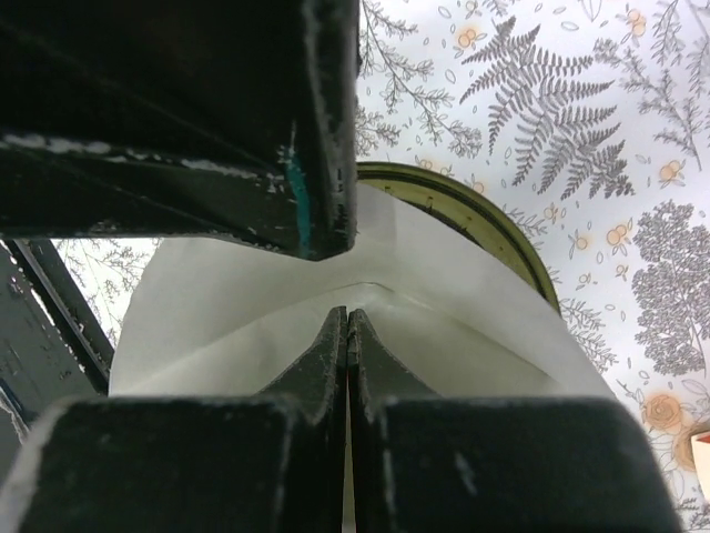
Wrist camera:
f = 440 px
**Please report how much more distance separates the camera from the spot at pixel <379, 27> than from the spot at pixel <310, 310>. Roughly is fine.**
17 centimetres

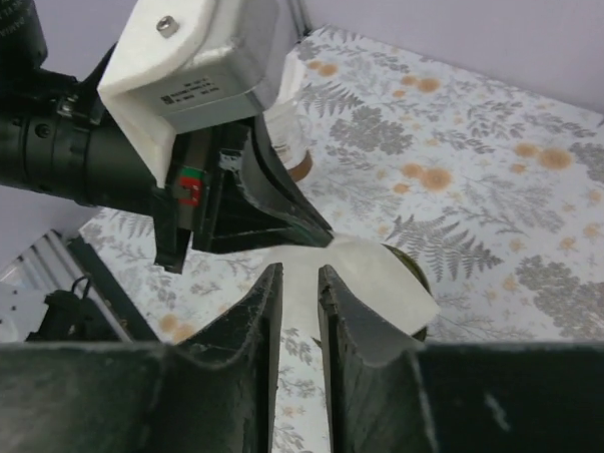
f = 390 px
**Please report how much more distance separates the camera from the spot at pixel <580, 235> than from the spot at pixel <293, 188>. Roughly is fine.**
28 centimetres

